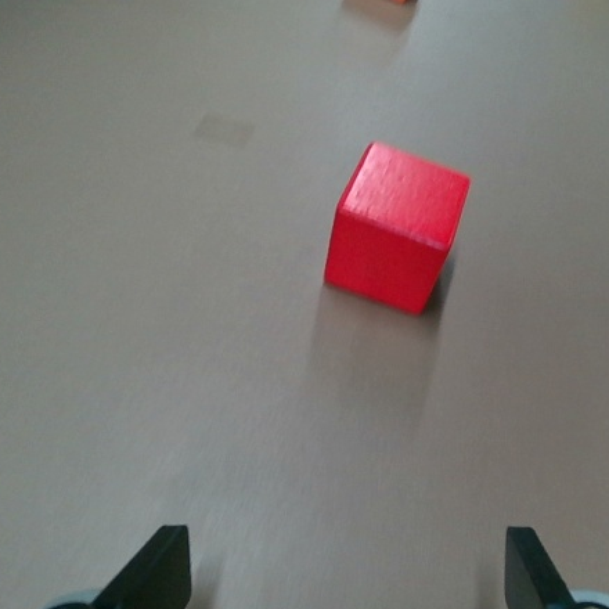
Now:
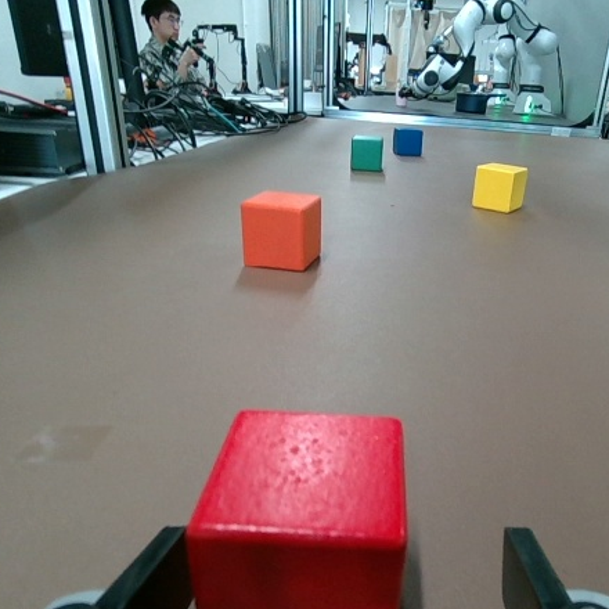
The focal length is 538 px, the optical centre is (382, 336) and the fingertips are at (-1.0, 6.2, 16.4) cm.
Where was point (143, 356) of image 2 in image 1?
[269, 66]
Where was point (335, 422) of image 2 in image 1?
[428, 167]
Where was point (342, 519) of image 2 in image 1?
[418, 225]
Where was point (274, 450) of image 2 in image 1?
[388, 174]
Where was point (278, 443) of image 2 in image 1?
[391, 170]
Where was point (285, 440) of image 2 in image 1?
[395, 170]
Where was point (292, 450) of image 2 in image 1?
[399, 177]
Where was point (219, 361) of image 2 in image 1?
[328, 86]
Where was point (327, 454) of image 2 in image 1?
[418, 186]
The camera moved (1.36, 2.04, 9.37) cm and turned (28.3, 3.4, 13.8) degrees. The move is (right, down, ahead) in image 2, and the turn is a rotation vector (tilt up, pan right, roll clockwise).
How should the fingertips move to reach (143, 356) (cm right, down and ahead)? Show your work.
In image 1: (269, 66)
Lens distortion: small
Corrected for the turn = (269, 66) rotated by (-28.3, -3.4, -13.8) degrees = (222, 382)
Shift in x = 222 - 143 = 79 px
Pixels from centre = 222 - 382 = -160 px
Depth = (focal length * move right - pixels from centre * move ahead) / shift = (538 * 1.36 - (-160) * 9.37) / 79 = (731.68 - (-1499.2)) / 79 = 2230.88 / 79 = 28.2 cm
Right of the camera = (x - centre x) * depth / focal length = (143 - 382) * 28.2 / 538 = -12.5 cm
Down from the camera = (y - centre y) * depth / focal length = (356 - 336) * 28.2 / 538 = 1.0 cm
From the fingertips = (right, down, depth) - fingertips = (-12.5, 1.0, 28.2) - (-1.0, 6.2, 16.4) = (-11.5, -5.2, 11.8) cm
Would the fingertips close on that exact spot? no
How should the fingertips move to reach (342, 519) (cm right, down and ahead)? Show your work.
In image 1: (418, 225)
Lens distortion: small
Corrected for the turn = (418, 225) rotated by (-28.3, -3.4, -13.8) degrees = (391, 493)
Shift in x = 391 - 342 = 49 px
Pixels from centre = 391 - 382 = 9 px
Depth = (focal length * move right - pixels from centre * move ahead) / shift = (538 * 1.36 - 9 * 9.37) / 49 = (731.68 - 84.33) / 49 = 647.35 / 49 = 13.2 cm
Right of the camera = (x - centre x) * depth / focal length = (342 - 382) * 13.2 / 538 = -1.0 cm
Down from the camera = (y - centre y) * depth / focal length = (519 - 336) * 13.2 / 538 = 4.5 cm
From the fingertips = (right, down, depth) - fingertips = (-1.0, 4.5, 13.2) - (-1.0, 6.2, 16.4) = (0.0, -1.7, -3.2) cm
Would the fingertips close on that exact spot? no
